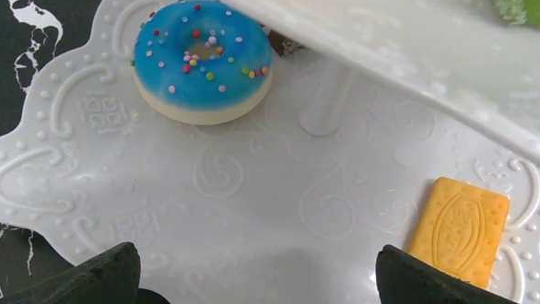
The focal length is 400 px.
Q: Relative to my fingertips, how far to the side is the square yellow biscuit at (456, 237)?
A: 9.1 centimeters to the right
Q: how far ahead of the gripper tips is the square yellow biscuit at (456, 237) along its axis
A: 2.3 centimeters
